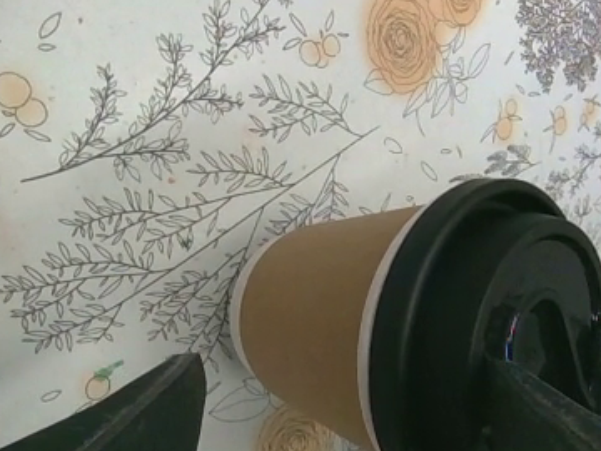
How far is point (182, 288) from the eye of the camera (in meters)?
0.229

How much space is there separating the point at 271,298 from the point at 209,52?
8.6 cm

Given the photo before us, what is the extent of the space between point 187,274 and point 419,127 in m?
0.123

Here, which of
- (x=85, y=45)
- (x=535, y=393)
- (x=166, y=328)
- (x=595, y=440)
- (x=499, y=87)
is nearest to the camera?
(x=595, y=440)

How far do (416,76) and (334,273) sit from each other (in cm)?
13.8

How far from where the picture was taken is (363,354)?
0.152 metres

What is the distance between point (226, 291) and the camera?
23.9 cm

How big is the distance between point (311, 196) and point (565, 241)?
0.383ft

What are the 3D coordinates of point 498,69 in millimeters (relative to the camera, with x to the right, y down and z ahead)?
(94, -74, 314)

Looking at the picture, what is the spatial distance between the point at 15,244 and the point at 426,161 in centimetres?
17.1

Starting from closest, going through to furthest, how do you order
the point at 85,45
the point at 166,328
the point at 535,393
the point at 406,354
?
the point at 535,393
the point at 406,354
the point at 85,45
the point at 166,328

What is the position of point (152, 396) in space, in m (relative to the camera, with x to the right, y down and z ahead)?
(-0.026, 0.030, 0.113)

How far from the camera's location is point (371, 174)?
0.900 ft

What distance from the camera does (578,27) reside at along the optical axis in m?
0.348

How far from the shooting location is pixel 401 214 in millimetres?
177

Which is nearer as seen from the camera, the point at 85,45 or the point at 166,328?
the point at 85,45

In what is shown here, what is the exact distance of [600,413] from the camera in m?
0.174

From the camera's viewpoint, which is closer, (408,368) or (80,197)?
(408,368)

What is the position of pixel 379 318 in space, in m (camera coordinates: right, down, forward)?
(0.018, 0.021, 0.150)

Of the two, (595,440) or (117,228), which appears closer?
(595,440)

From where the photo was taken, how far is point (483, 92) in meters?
0.309

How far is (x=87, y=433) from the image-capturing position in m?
0.095

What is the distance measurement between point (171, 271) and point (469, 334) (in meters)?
0.119
